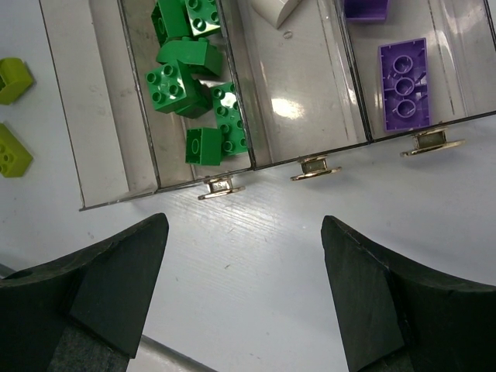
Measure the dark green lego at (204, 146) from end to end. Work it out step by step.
Physical size ≈ 3.1 cm
Opposite edges: (204, 128), (204, 165)
Size in the image = 165 - 128 = 37 px
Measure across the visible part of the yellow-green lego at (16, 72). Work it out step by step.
Physical size ≈ 4.5 cm
Opposite edges: (16, 58), (16, 99)
Size in the image = 99 - 58 = 41 px
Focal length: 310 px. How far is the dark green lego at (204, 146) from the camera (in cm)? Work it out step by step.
Depth = focal length · physical size / size in the image = 310 · 3.1 / 37 = 26.0 cm
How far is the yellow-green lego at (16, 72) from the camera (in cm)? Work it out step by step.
Depth = focal length · physical size / size in the image = 310 · 4.5 / 41 = 34.0 cm
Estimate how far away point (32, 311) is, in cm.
6.1
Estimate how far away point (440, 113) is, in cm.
23.4
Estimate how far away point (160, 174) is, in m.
0.24
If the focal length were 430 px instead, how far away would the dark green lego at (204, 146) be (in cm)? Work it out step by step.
Depth = focal length · physical size / size in the image = 430 · 3.1 / 37 = 36.0 cm
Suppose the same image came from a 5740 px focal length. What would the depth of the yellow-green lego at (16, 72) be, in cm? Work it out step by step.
Depth = focal length · physical size / size in the image = 5740 · 4.5 / 41 = 630.0 cm
